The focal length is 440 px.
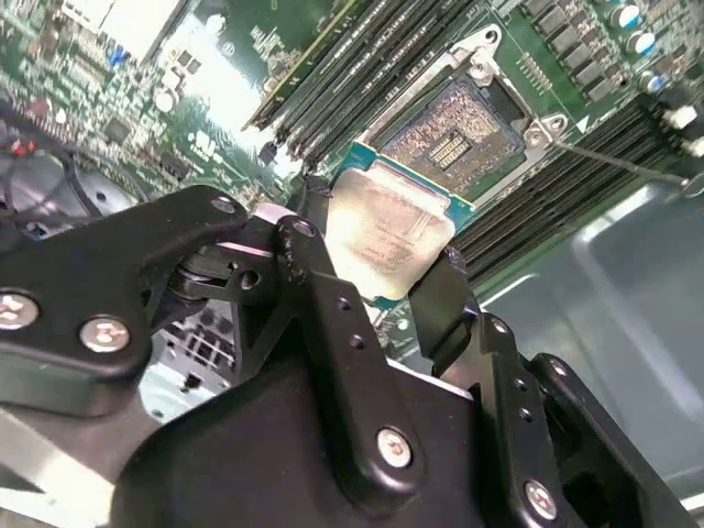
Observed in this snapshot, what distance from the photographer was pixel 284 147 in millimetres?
226

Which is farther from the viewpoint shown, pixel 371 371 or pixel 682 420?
pixel 682 420

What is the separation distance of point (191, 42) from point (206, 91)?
0.022 meters

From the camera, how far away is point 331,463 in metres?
0.062

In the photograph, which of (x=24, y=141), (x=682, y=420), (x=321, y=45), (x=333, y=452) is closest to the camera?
(x=333, y=452)

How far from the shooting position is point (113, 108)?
8.65 inches

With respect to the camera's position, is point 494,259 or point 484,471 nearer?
point 484,471

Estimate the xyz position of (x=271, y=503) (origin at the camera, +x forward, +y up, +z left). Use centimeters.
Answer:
(5.4, -3.0, 1.0)

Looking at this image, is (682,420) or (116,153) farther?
(116,153)

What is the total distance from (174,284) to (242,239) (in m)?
0.019

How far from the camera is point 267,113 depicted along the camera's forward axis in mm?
212

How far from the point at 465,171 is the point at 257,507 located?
204 millimetres

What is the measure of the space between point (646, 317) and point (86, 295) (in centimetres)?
21.8

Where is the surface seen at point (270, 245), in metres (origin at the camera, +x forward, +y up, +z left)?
(0.109, 0.004, 0.020)

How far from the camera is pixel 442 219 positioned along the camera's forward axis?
140mm

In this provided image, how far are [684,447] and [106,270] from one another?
185 millimetres

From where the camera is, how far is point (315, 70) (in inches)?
8.01

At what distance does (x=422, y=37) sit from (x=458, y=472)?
184 millimetres

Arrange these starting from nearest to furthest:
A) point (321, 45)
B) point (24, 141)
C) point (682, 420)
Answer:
1. point (682, 420)
2. point (321, 45)
3. point (24, 141)

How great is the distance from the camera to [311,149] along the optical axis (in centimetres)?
22.6

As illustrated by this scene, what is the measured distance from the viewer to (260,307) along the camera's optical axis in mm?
108

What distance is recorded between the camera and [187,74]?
0.209 m

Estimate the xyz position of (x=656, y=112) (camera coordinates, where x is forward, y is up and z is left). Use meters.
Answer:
(0.201, 0.070, -0.143)
